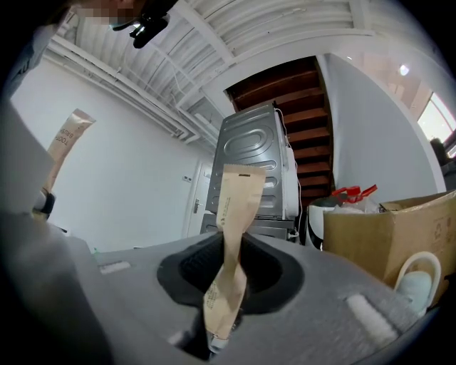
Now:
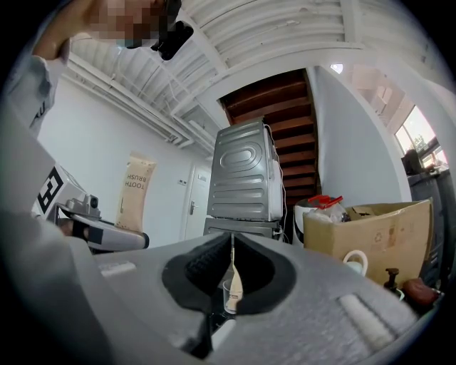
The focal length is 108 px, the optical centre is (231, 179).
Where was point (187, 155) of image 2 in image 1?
[194, 152]
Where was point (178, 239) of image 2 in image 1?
[180, 238]
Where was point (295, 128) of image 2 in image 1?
[308, 120]
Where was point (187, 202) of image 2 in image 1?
[191, 199]
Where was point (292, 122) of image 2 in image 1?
[304, 114]
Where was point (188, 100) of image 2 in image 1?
[193, 91]
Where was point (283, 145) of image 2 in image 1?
[296, 138]
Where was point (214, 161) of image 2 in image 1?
[217, 149]
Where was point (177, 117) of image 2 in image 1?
[183, 111]
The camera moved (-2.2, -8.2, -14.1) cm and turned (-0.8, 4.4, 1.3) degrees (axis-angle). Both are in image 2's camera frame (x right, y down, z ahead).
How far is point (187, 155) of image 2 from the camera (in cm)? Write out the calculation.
In image 1: (194, 152)
Lens distortion: small
Corrected for the turn = (194, 152) rotated by (0.8, -4.4, -1.3) degrees = (184, 151)
Disparity in y = 151 - 155 = -4 px, too small to triangulate
Depth by eye ~ 248.1 cm
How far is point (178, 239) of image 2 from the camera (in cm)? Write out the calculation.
In image 1: (180, 238)
Lens distortion: too large to triangulate
Depth by eye ~ 198.8 cm
